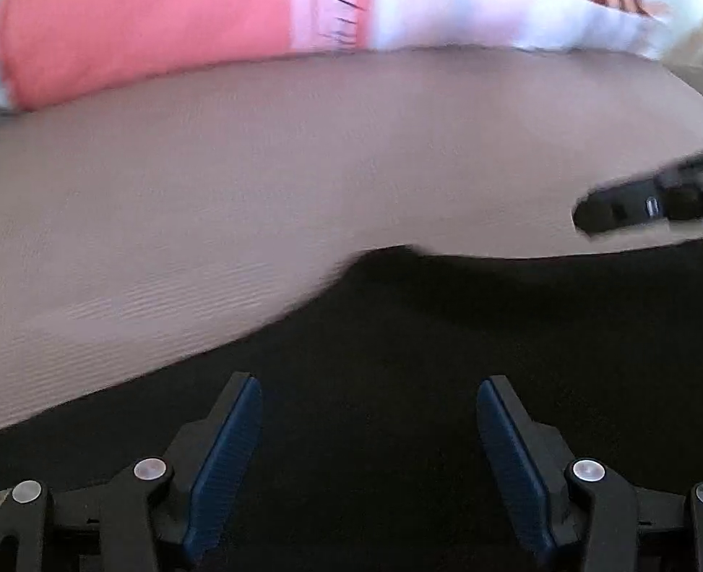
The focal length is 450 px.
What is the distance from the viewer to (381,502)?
0.160 metres

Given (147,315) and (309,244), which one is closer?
(147,315)

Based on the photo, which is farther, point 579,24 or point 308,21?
point 579,24

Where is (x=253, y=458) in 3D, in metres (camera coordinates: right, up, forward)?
(-0.039, -0.070, 0.167)

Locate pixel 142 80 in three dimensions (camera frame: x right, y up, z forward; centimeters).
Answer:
(-20.8, 19.8, 36.9)

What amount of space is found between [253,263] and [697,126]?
564 millimetres

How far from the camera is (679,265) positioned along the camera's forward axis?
0.251 meters

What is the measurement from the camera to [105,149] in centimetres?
29.9

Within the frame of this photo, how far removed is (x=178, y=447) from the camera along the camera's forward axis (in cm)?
8.5

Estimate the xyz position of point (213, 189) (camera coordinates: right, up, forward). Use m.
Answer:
(-0.090, 0.061, 0.274)

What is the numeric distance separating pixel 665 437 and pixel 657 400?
0.022m

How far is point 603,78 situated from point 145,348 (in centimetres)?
57.6

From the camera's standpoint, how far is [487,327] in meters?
0.215

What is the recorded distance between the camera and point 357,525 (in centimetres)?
15.4

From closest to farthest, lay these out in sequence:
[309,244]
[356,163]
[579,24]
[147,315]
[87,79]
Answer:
[147,315] < [309,244] < [356,163] < [87,79] < [579,24]

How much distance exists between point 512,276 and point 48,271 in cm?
27.2

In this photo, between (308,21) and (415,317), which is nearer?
(415,317)

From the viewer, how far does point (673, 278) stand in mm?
244

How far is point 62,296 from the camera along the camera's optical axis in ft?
0.705

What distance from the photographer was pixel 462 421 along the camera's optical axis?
18.3 centimetres

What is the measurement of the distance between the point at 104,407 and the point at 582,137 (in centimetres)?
41.4

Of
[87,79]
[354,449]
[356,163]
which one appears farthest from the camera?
[87,79]

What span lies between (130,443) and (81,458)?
25 millimetres
